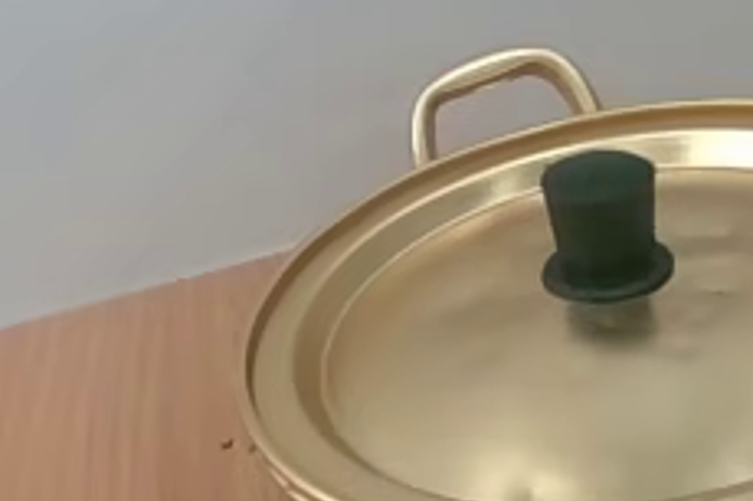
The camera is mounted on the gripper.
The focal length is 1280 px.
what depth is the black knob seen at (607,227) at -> 0.258 m
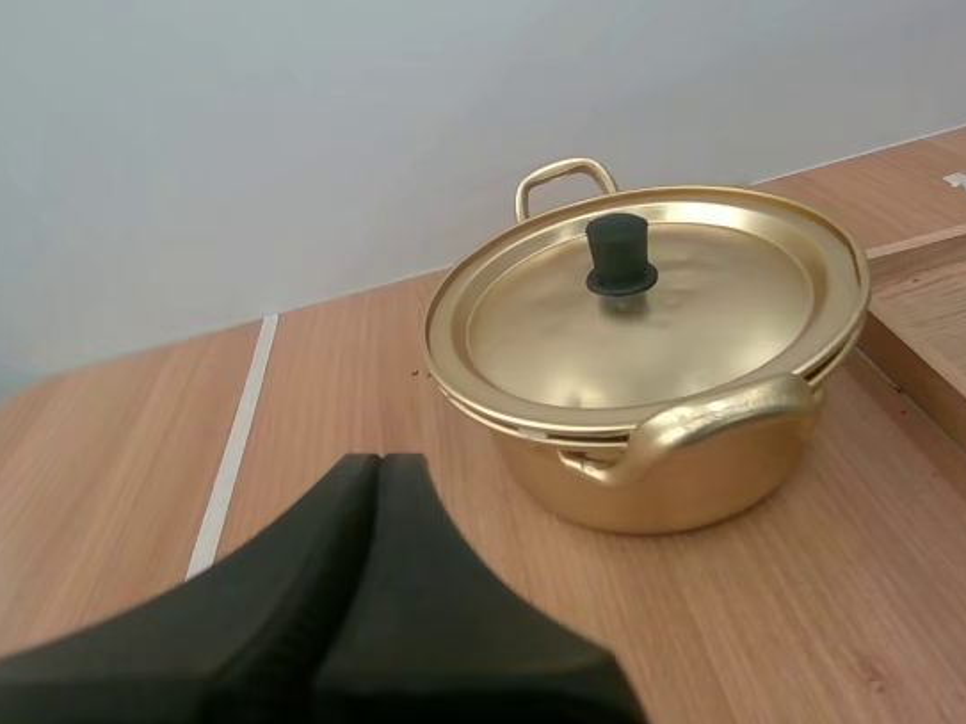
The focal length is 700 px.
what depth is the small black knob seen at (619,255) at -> 0.259 m
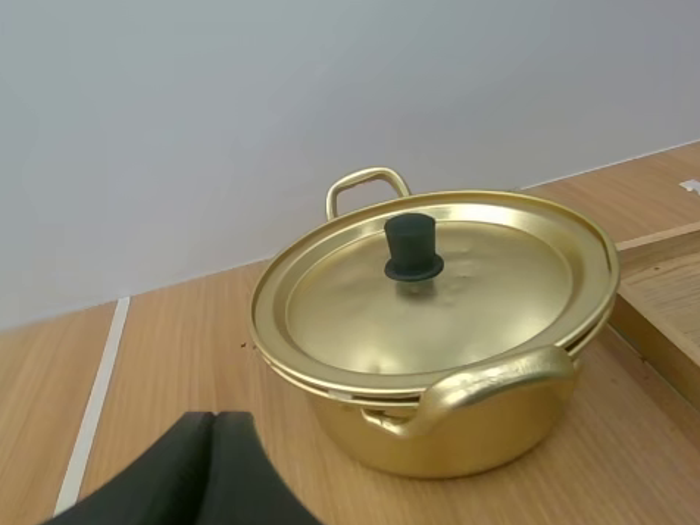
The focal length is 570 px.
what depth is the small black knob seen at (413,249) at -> 0.258 m
